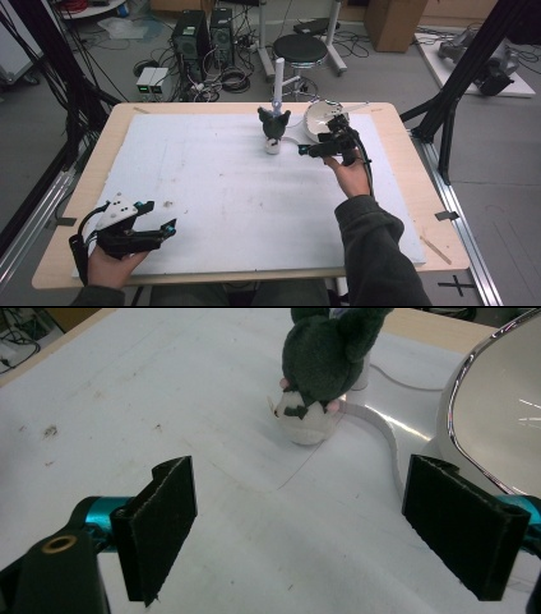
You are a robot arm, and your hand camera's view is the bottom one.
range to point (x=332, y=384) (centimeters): 20.0
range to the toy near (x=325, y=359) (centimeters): 18.8
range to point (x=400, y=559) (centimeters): 19.4
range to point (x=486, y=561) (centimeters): 6.8
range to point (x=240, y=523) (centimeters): 23.1
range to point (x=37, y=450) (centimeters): 33.2
